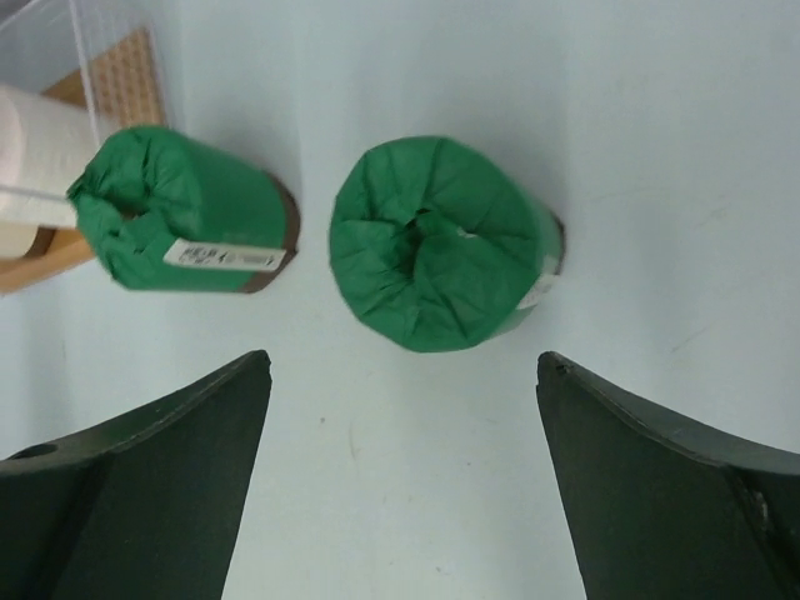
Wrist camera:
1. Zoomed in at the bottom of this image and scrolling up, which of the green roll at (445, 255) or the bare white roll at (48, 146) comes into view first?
the green roll
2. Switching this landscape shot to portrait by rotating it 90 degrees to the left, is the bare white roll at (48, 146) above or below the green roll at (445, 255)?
below
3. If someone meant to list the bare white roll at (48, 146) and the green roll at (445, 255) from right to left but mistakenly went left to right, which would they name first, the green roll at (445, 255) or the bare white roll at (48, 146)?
the bare white roll
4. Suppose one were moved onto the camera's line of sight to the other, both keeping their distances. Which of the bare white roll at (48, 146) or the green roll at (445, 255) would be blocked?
the bare white roll
